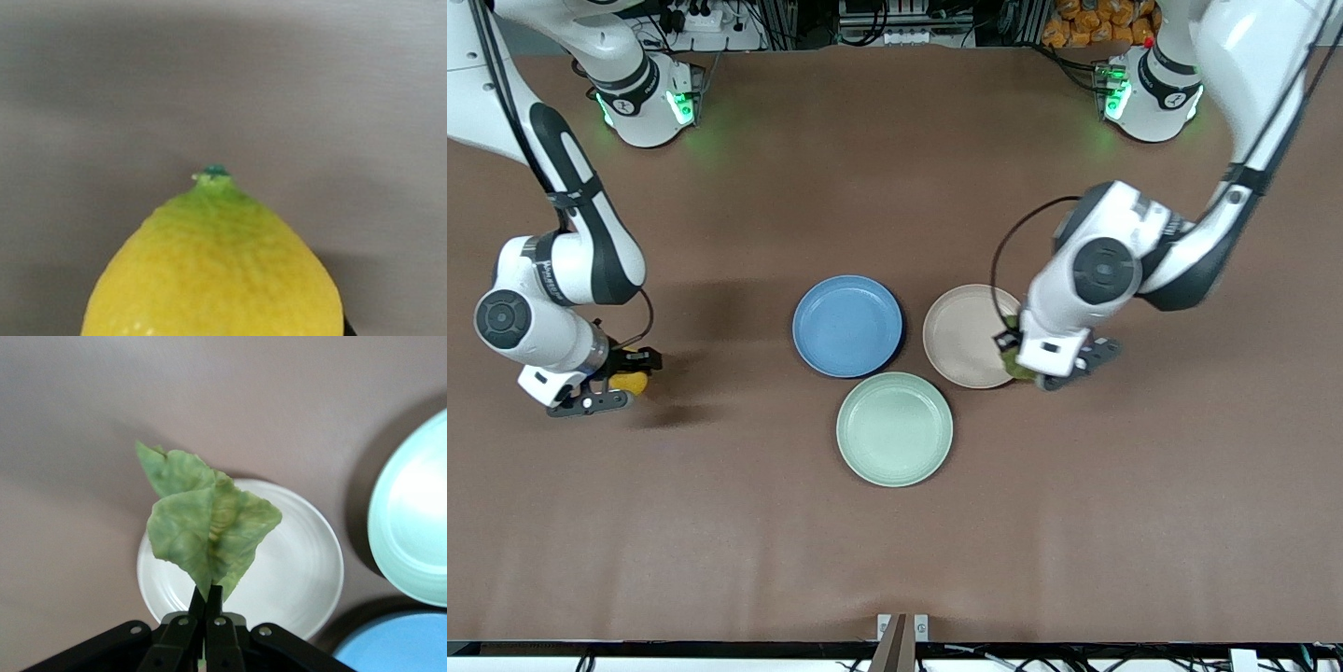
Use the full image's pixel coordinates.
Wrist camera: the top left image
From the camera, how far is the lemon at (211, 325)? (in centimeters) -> approx. 9.6 centimeters
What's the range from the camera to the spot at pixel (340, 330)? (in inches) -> approx. 4.5 inches
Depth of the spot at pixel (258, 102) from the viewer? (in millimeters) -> approx. 166 millimeters
